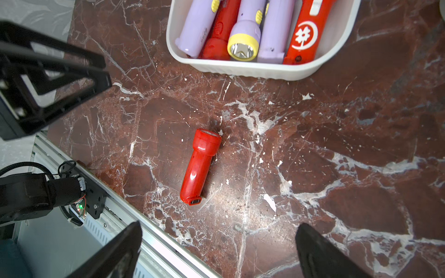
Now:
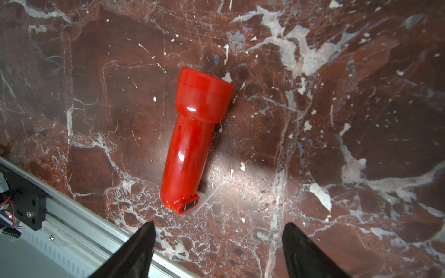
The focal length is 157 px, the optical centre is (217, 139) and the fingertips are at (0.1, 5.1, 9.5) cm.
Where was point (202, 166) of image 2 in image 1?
[204, 179]
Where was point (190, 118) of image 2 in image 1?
[199, 153]
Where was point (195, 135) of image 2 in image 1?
[201, 161]
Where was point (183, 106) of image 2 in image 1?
[196, 147]
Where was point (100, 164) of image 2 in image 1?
[145, 176]
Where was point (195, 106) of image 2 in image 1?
[201, 147]
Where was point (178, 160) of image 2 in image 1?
[191, 174]
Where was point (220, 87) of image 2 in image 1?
[215, 139]
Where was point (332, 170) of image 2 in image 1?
[275, 186]
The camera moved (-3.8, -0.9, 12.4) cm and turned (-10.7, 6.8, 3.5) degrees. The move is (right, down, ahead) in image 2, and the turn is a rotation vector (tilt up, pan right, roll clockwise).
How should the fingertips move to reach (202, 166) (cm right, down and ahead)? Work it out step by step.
In image 1: (204, 179)
Lens distortion: small, but non-square pixels can throw off triangulation
Depth ~ 14.5 cm
Right of the camera ~ -1.3 cm
Down from the camera ~ 2.3 cm
Offset = (right, down, depth) - fingertips = (-1.3, 2.3, 14.5) - (0.1, 5.1, 9.5) = (-1.4, -2.8, 5.0) cm
Is that point where the fingertips would close? no
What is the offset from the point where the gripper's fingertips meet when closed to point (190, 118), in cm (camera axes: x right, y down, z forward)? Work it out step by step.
In image 1: (199, 153)
Lens distortion: small, but non-square pixels can throw off triangulation
Depth ~ 12.4 cm
Right of the camera = (x - centre x) * depth / focal length = (190 - 217) * 12.4 / 157 = -2.1 cm
Down from the camera = (y - centre y) * depth / focal length = (118 - 139) * 12.4 / 157 = -1.7 cm
Offset = (right, down, depth) - fingertips = (-2.1, -1.7, 12.4) - (0.1, 5.1, 9.5) = (-2.2, -6.8, 2.9) cm
Is that point where the fingertips would close? no
